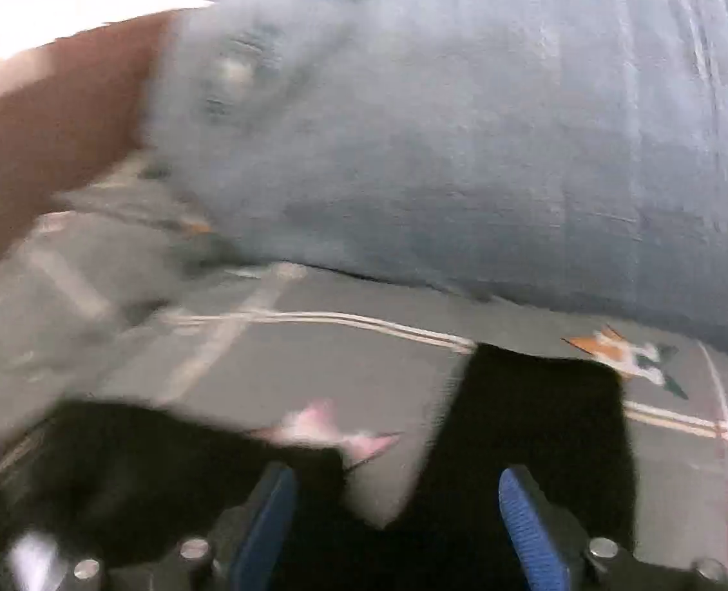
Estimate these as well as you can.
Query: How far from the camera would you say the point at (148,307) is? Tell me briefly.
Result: Approximately 46.0 cm.
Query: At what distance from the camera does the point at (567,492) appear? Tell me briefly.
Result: It's about 15.9 cm away.
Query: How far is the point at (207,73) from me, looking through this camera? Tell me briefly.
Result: Maybe 50.3 cm.
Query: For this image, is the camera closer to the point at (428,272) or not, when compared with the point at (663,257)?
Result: No
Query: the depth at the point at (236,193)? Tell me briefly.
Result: I'd estimate 50.9 cm.
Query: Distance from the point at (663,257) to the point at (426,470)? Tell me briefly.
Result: Just about 28.3 cm.
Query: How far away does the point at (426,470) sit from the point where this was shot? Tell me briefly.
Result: Roughly 19.4 cm.
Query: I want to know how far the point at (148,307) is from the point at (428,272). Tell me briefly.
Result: That's roughly 34.9 cm.
